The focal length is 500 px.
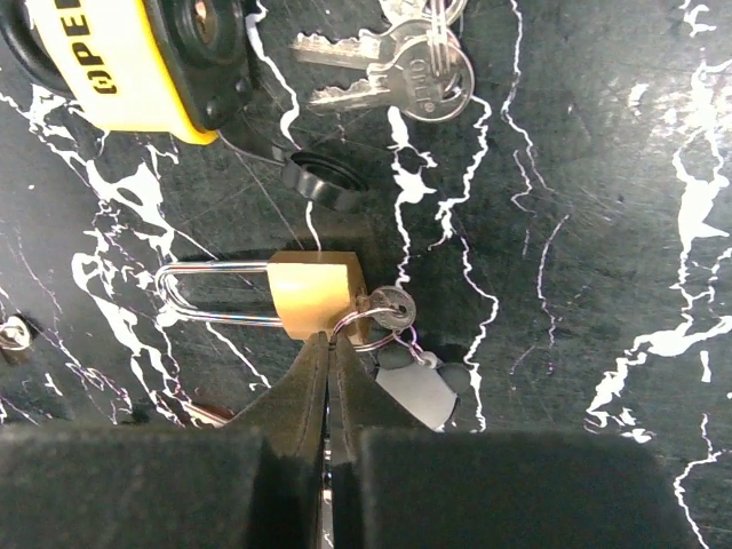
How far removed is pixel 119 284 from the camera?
0.19 m

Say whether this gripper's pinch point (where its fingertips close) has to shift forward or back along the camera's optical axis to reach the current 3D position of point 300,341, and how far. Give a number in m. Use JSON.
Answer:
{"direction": "forward", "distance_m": 0.028}

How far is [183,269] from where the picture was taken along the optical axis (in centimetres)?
17.1

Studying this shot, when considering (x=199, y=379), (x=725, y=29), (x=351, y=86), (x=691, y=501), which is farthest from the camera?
(x=199, y=379)

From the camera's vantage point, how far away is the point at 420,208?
13.4 cm

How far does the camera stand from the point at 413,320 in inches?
6.01

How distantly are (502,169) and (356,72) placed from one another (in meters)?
0.04

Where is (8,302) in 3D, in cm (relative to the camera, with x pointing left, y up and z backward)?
(16.3, -1.3, -21.4)

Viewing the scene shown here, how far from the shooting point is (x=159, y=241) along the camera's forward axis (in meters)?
0.17

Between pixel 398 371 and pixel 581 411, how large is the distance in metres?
0.06

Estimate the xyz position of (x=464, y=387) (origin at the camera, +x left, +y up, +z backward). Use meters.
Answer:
(-0.033, -0.037, -0.167)

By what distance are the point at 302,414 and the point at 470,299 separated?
77 mm

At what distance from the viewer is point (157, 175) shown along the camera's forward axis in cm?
15.1

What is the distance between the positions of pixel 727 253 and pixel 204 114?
125mm

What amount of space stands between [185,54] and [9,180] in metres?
0.12

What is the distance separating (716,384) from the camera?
0.14 m

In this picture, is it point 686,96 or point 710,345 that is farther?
point 710,345

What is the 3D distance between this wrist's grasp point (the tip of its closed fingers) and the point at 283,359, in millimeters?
42

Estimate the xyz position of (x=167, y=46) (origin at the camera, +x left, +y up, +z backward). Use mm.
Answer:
(39, 45, -96)

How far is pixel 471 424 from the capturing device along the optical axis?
0.580 ft

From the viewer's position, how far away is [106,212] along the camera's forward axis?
0.17 m

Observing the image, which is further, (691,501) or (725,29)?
(691,501)

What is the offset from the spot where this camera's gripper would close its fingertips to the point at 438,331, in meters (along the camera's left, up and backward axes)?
(-0.034, 0.003, -0.008)

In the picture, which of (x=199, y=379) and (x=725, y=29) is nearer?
(x=725, y=29)

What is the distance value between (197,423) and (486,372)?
139mm

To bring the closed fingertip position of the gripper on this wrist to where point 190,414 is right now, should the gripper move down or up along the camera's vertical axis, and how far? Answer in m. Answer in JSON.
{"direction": "down", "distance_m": 0.045}

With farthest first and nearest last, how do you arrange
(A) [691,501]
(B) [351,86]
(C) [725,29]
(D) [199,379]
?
(D) [199,379] > (A) [691,501] > (B) [351,86] > (C) [725,29]
